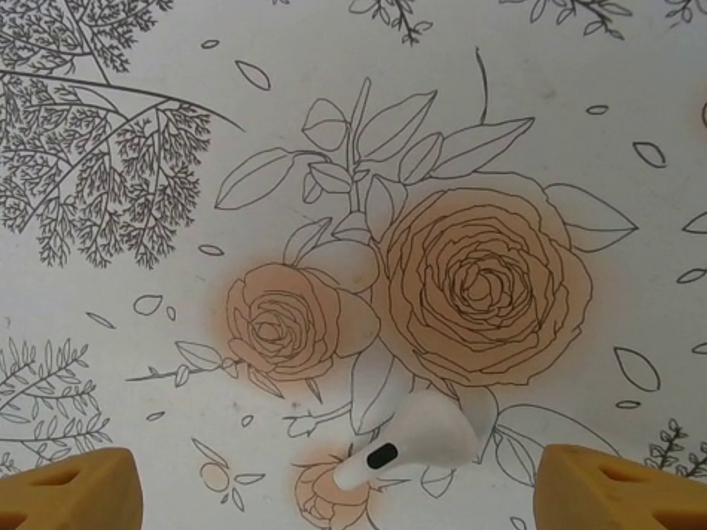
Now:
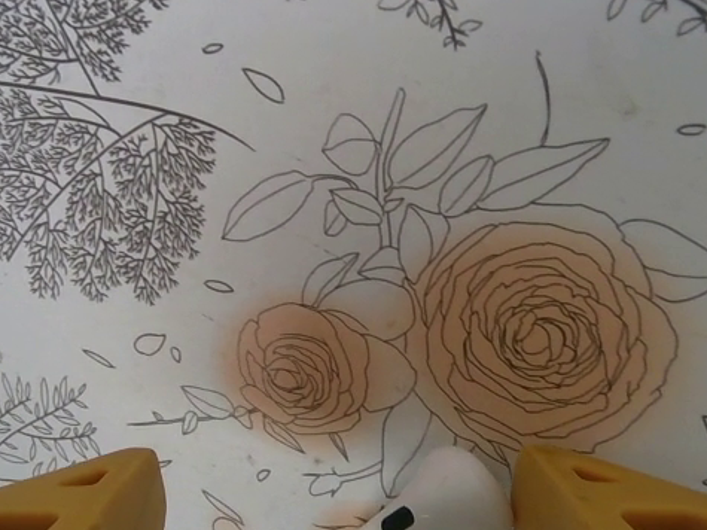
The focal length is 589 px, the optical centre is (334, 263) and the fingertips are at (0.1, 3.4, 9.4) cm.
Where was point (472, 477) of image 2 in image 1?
[446, 415]
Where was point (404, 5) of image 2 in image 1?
[370, 9]
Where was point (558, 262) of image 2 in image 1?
[497, 221]
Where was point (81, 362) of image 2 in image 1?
[84, 324]
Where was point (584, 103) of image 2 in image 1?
[514, 89]
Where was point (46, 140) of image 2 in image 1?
[60, 124]
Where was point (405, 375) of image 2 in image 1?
[371, 324]
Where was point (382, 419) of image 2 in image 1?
[351, 363]
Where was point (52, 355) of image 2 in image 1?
[57, 318]
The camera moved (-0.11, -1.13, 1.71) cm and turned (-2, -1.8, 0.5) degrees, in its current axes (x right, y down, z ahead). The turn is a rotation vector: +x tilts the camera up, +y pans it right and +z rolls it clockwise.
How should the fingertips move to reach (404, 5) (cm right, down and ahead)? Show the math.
In image 1: (370, 9)
Lens distortion: small
With the camera's turn undone = (370, 9) rotated by (2, 1.8, -0.5) degrees = (387, -17)
Shift in y = -17 - 5 = -22 px
Pixels from centre = -17 - 263 = -280 px
Depth = (focal length * move down - pixels from centre * move ahead) / shift = (589 * (-1.13) - (-280) * 1.71) / (-22) = (-665.57 - (-478.8)) / (-22) = -186.77 / (-22) = 8.5 cm
Right of the camera = (x - centre x) * depth / focal length = (404 - 334) * 8.5 / 589 = 1.0 cm
Down from the camera = (y - centre y) * depth / focal length = (5 - 263) * 8.5 / 589 = -3.7 cm
From the fingertips = (right, down, depth) - fingertips = (1.0, -3.7, 8.5) - (0.1, 3.4, 9.4) = (0.9, -7.1, -0.9) cm
Between the fingers? no
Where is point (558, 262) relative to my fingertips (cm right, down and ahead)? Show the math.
In image 1: (497, 221)
Lens distortion: small
With the camera's turn undone = (497, 221) rotated by (2, 1.8, -0.5) degrees = (517, 198)
Shift in y = 198 - 262 = -64 px
Pixels from centre = 198 - 263 = -65 px
Depth = (focal length * move down - pixels from centre * move ahead) / shift = (589 * (-1.13) - (-65) * 1.71) / (-64) = (-665.57 - (-111.15)) / (-64) = -554.42 / (-64) = 8.7 cm
Right of the camera = (x - centre x) * depth / focal length = (558 - 334) * 8.7 / 589 = 3.3 cm
Down from the camera = (y - centre y) * depth / focal length = (262 - 263) * 8.7 / 589 = 0.0 cm
From the fingertips = (right, down, depth) - fingertips = (3.3, 0.0, 8.7) - (0.1, 3.4, 9.4) = (3.2, -3.4, -0.7) cm
Between the fingers? no
